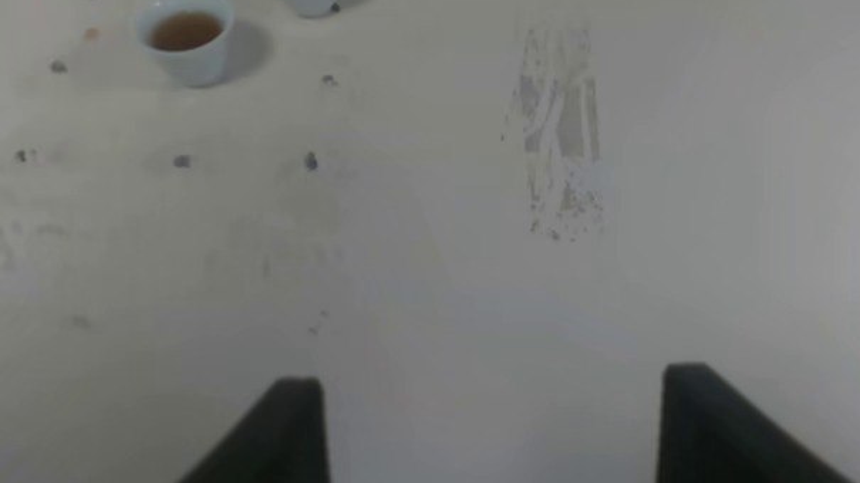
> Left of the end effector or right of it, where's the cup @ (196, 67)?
left
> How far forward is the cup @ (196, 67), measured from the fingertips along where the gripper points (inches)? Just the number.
15.0
